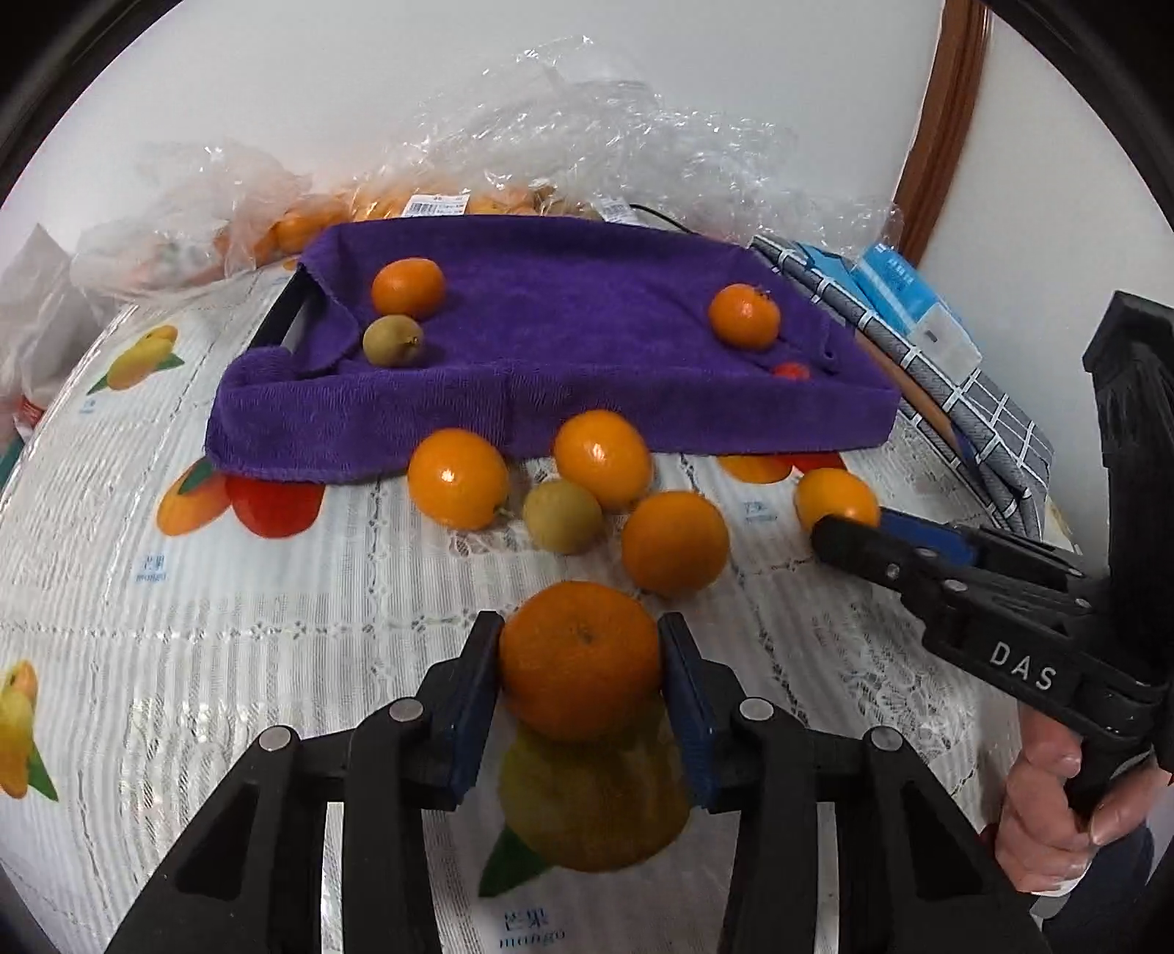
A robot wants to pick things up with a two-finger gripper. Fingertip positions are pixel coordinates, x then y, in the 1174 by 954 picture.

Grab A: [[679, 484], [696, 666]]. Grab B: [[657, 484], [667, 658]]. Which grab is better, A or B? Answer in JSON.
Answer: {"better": "A", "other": "blocked"}

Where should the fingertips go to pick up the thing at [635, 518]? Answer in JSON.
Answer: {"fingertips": [[586, 559], [742, 573]]}

